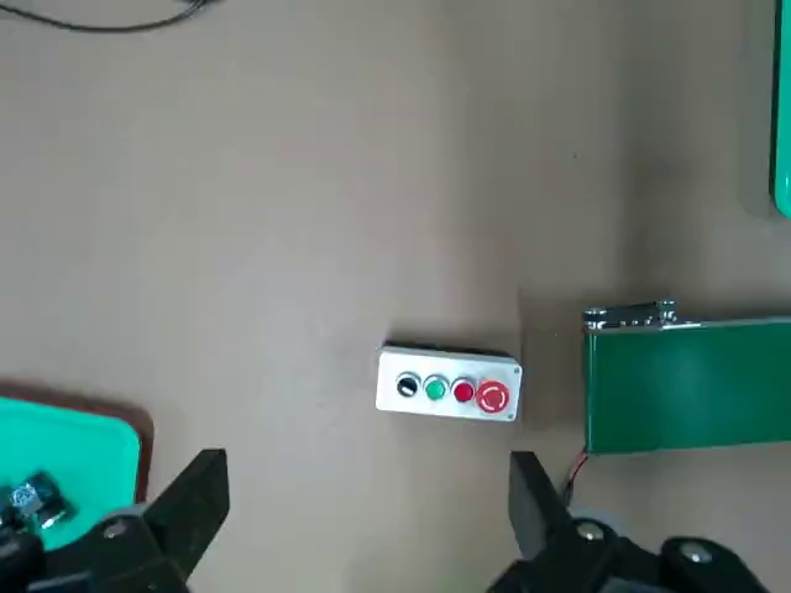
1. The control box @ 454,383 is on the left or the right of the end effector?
right
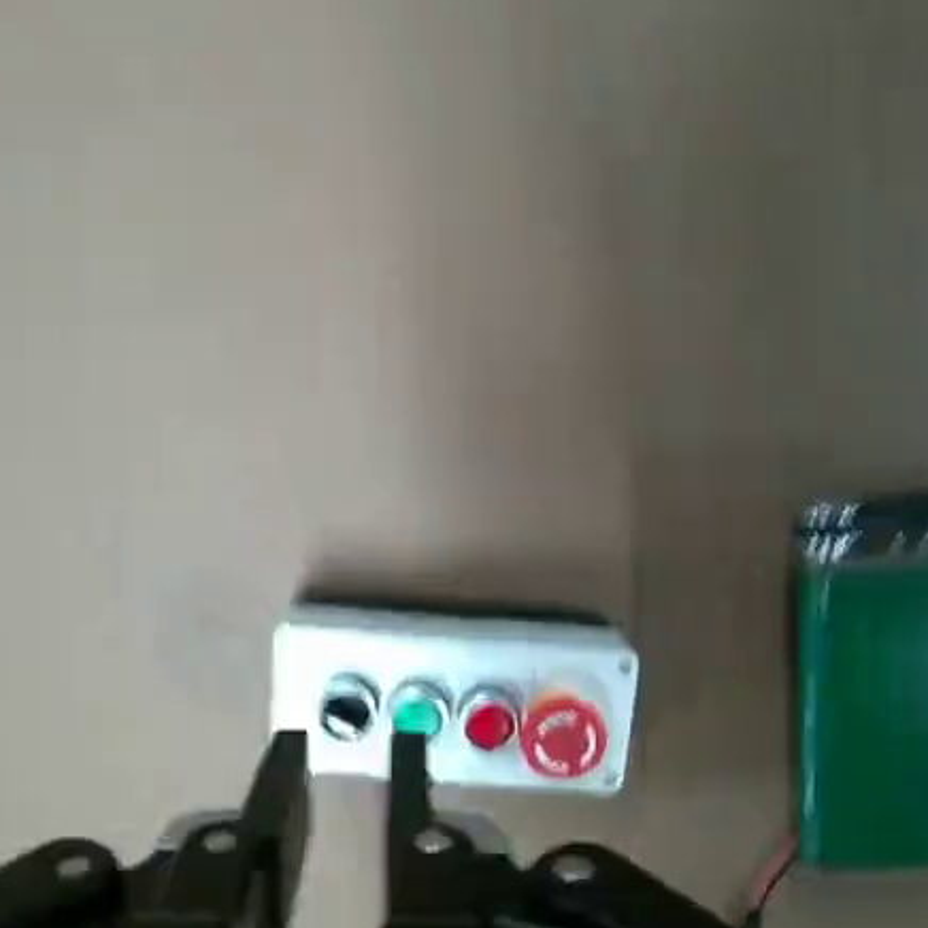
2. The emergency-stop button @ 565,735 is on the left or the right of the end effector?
right
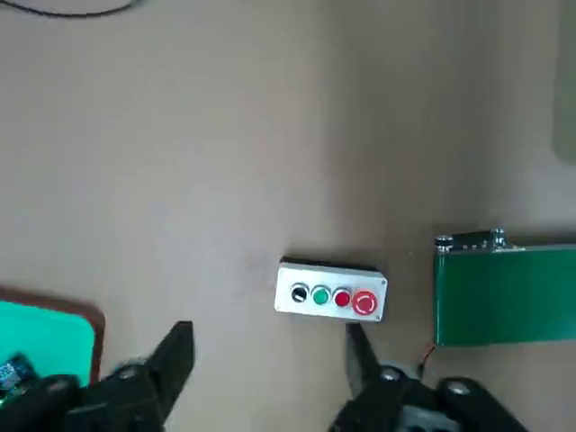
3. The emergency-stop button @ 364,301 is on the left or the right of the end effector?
right
